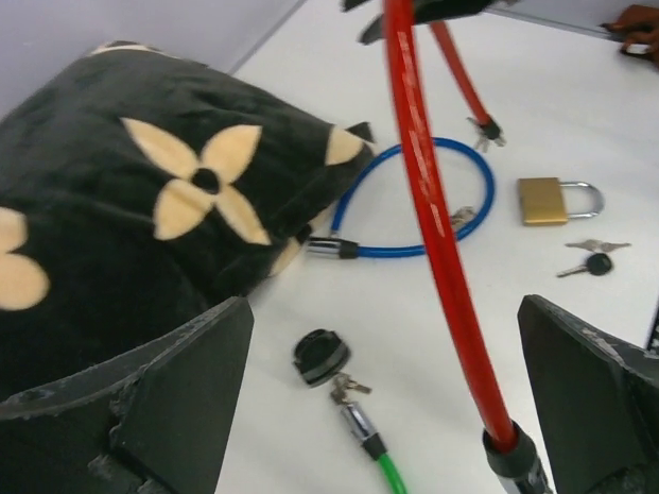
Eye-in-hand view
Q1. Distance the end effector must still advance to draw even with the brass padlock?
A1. Around 29.9 cm.

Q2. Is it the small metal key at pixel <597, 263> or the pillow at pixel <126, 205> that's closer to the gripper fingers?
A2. The pillow.

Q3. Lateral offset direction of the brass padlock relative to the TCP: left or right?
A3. Right.

